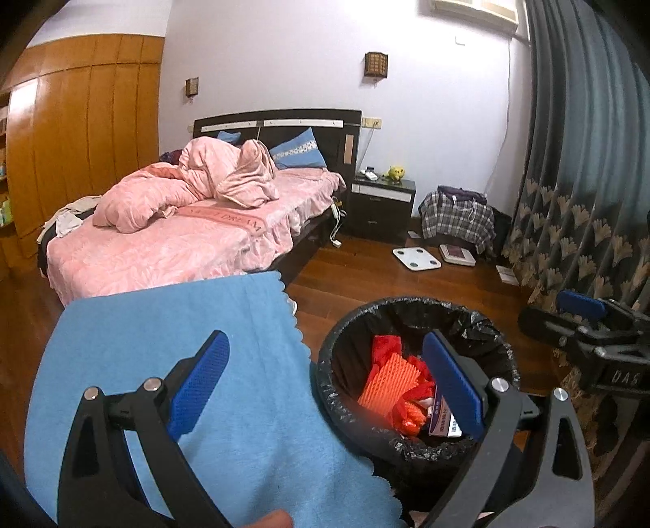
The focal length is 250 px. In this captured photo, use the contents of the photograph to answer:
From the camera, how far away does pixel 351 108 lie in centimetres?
186.6

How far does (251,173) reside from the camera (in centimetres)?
110.8

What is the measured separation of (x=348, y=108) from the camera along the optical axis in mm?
1874

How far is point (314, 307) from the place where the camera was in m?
1.259

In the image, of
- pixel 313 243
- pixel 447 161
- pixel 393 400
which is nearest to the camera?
pixel 393 400

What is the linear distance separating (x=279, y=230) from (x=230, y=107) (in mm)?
2021

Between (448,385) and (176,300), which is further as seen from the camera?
(176,300)

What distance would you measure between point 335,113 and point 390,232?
1158 mm

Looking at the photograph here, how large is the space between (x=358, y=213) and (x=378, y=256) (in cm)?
39.4

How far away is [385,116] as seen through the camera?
71.47 inches

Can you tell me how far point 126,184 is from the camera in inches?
35.89

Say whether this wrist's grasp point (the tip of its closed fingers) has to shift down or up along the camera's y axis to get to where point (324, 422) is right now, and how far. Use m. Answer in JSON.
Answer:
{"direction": "down", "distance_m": 0.167}

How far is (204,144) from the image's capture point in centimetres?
117.8

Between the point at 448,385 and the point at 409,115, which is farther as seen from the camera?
the point at 409,115

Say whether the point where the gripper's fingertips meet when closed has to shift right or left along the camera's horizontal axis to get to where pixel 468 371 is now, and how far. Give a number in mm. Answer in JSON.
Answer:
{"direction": "right", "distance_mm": 55}

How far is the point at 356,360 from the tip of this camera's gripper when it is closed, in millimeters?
322

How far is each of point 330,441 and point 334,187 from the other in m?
1.817

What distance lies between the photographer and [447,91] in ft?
5.020

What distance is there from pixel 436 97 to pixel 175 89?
3108 mm

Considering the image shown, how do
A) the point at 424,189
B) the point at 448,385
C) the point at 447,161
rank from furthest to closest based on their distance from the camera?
the point at 424,189
the point at 447,161
the point at 448,385

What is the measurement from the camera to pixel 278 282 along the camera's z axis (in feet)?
1.799

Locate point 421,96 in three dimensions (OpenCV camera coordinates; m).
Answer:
(0.795, -1.430, 1.635)

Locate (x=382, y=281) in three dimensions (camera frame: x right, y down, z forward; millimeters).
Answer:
(340, 88, 1509)

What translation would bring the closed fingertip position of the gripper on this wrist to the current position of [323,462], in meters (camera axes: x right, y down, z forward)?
(-0.003, 0.197, 0.099)

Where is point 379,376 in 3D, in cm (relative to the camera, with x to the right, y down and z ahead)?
(9.6, 19.9, 41.6)

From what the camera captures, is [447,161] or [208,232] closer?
[208,232]

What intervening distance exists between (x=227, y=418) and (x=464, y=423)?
304 mm
